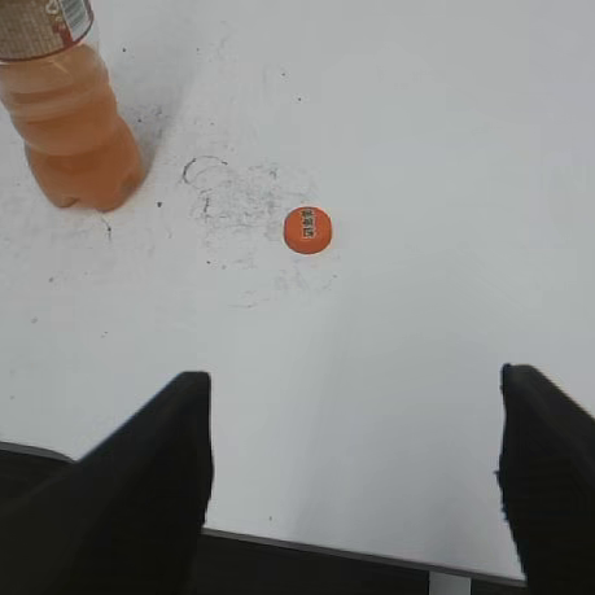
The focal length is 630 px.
### Gripper needs to go left or right to reach the bottle?
With respect to the fingers, the bottle is located on the left.

### How far is the bottle in front of your fingers, counting only the direction they point?
In the gripper's forward direction, the gap from the tips to the bottle measures 232 mm.

